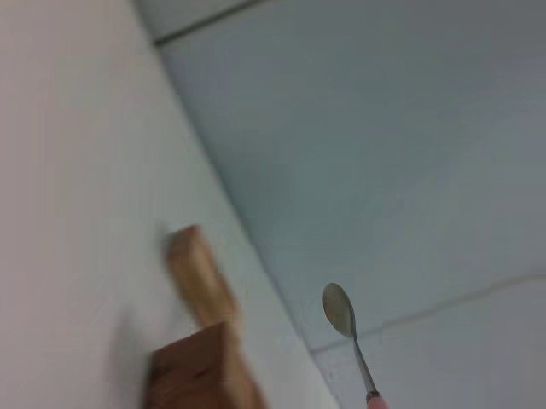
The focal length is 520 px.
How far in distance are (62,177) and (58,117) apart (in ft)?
0.092

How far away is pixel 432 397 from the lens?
0.696 m

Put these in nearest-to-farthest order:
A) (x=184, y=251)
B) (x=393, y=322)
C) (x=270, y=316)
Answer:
(x=184, y=251) < (x=270, y=316) < (x=393, y=322)

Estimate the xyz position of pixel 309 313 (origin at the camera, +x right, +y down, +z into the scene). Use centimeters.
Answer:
(4.7, 11.9, 58.2)

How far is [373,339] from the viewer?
2.024ft

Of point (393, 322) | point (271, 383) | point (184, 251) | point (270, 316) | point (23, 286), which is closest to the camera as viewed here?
point (23, 286)

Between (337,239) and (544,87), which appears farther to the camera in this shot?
(337,239)

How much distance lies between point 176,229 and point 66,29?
0.361 ft

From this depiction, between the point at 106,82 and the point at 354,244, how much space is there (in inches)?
13.39

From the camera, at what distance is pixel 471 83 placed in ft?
1.503

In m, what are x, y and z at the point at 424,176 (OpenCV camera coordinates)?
(0.151, -0.029, 0.503)

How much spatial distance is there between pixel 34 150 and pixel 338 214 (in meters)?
0.381

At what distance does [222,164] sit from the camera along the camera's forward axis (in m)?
0.479

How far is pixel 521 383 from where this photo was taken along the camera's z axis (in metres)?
0.705

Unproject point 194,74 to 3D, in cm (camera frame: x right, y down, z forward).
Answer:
(-6.1, -11.0, 43.3)

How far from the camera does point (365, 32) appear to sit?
1.407ft

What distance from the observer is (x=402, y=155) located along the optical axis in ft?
1.603

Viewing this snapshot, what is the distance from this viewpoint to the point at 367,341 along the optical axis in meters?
0.618

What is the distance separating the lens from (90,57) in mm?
251

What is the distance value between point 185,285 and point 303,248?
30.2cm

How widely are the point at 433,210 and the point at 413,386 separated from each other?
0.905 ft

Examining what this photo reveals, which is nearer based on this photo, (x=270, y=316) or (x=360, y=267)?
(x=270, y=316)

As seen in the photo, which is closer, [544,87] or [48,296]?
[48,296]
